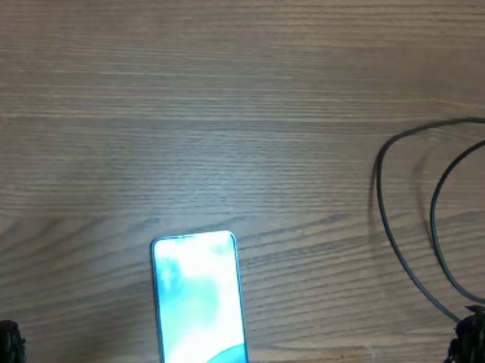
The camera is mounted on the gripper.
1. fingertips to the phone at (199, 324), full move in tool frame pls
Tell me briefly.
Move 0.025 meters left, 0.191 meters down and 0.210 meters forward.
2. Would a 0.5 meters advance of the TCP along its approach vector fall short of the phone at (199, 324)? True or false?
False.
